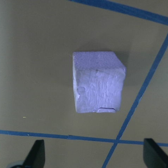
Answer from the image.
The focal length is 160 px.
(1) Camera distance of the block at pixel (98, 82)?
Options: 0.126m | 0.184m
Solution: 0.184m
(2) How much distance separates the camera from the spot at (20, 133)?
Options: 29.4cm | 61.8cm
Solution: 29.4cm
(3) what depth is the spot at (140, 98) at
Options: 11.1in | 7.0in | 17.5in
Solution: 11.1in
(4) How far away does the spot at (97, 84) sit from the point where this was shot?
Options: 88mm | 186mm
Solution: 186mm
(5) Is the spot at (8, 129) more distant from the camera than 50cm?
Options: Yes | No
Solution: No
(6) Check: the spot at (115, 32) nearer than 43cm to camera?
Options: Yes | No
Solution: Yes
